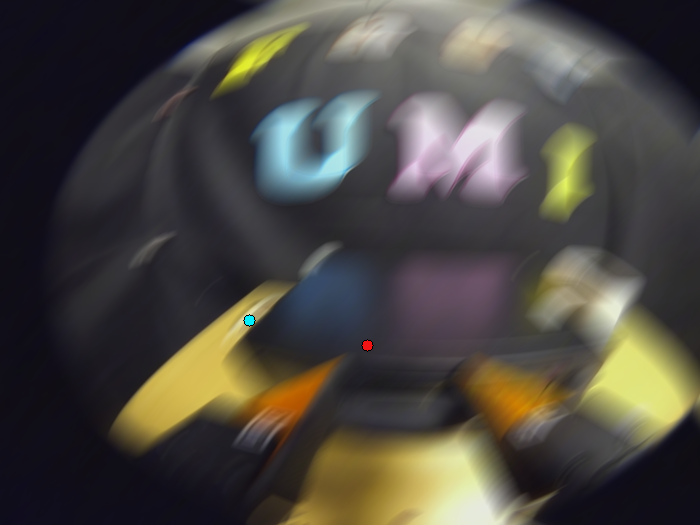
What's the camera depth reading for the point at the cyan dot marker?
540mm
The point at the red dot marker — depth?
167mm
